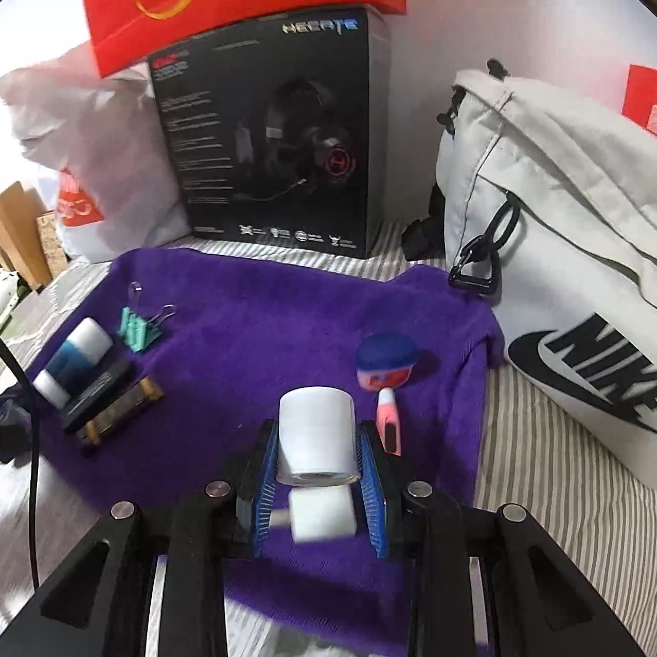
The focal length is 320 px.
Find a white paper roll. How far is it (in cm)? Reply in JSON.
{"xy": [316, 417], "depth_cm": 10.5}
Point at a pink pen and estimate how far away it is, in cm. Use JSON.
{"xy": [388, 424], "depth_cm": 16.9}
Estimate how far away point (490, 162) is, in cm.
13.9
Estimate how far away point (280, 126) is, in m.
0.214
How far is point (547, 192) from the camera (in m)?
0.128
